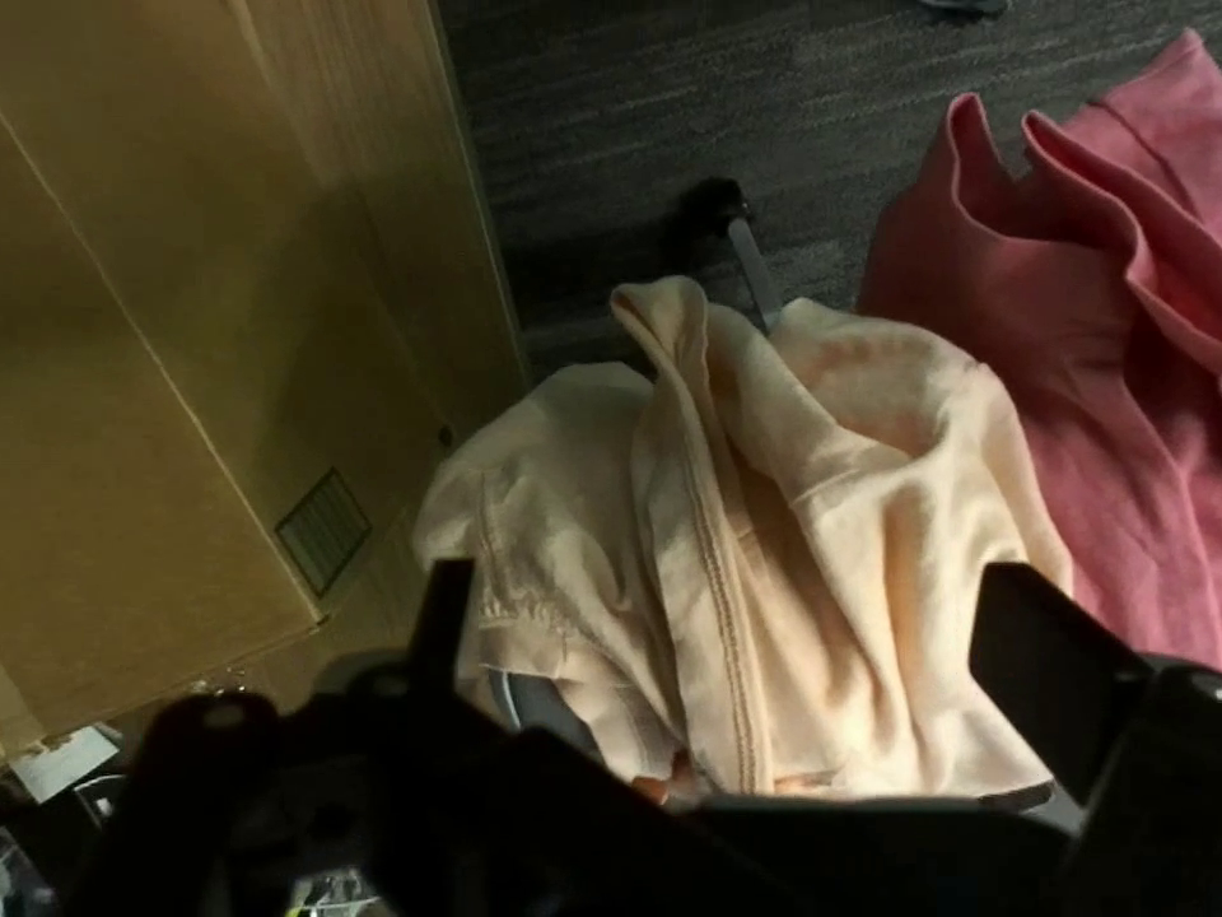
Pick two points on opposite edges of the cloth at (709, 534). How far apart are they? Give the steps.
Actual size: about 20.0 cm
Endpoints: (424, 503), (1068, 575)
Apparent size = sqrt((1068 - 424)^2 + (575 - 503)^2) = 648 px
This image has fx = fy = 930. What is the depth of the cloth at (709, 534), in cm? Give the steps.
Distance = focal length * actual size / apparent size = 930 * 20.0 / 648 = 28.7 cm
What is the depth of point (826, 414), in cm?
25.0
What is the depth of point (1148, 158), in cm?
28.6
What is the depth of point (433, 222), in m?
0.600
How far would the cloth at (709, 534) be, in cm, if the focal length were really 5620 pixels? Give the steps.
Distance = focal length * actual size / apparent size = 5620 * 20.0 / 648 = 173.5 cm
